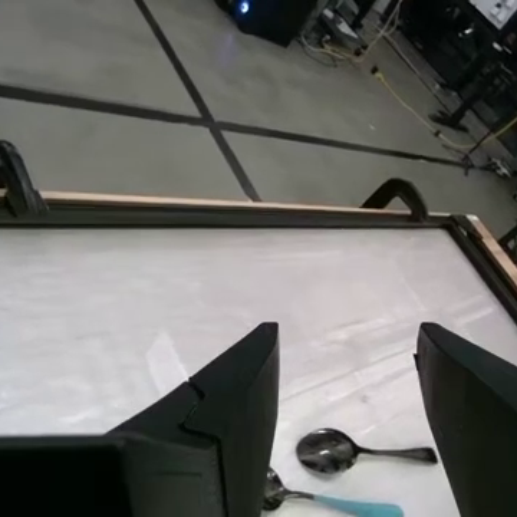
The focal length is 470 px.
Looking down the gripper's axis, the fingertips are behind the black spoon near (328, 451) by 224 millimeters.
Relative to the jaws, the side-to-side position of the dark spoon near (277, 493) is 32 millimeters to the left.
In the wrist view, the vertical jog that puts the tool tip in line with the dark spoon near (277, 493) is 227 millimeters down.
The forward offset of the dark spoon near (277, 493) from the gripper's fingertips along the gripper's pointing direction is 172 millimeters.
